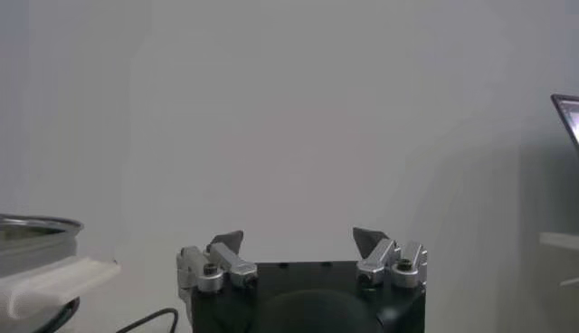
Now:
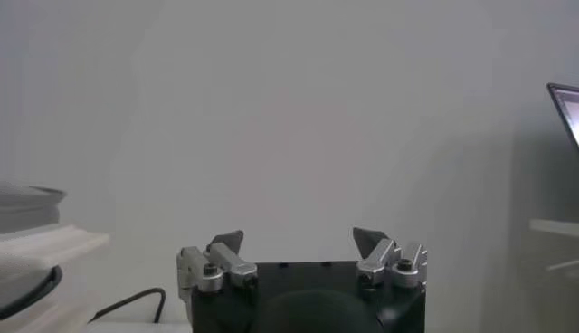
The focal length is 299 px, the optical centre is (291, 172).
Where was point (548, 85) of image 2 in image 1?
[553, 96]
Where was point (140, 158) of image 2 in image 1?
[151, 184]
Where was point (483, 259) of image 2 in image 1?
[493, 274]
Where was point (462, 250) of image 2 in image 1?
[471, 265]
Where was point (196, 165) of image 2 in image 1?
[204, 188]
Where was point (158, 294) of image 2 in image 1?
[171, 314]
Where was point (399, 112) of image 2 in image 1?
[401, 130]
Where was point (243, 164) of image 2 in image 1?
[249, 186]
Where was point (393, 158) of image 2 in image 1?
[397, 176]
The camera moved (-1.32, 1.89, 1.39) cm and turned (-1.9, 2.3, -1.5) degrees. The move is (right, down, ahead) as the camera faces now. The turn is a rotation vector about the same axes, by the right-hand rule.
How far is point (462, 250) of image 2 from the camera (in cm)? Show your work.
Same point in image 1: (471, 265)
Lens distortion: small
Without the rotation = (471, 265) rotated by (1.9, -2.3, 1.5) degrees = (451, 257)
Parallax in x = 451 - 462 = -11 px
Pixels from centre = 451 - 291 = 160 px
Depth = (focal length × move right - pixels from centre × move ahead) / parallax = (299 × (-1.32) - 160 × 1.39) / (-11) = (-394.68 - 222.4) / (-11) = -617.08 / (-11) = 56.1 cm
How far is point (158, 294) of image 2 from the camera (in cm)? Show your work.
Same point in image 1: (171, 314)
Lens distortion: small
Without the rotation = (171, 314) rotated by (1.9, -2.3, 1.5) degrees = (155, 301)
Parallax in y = 301 - 294 = 7 px, too small to triangulate
Depth ≈ 47.7 cm
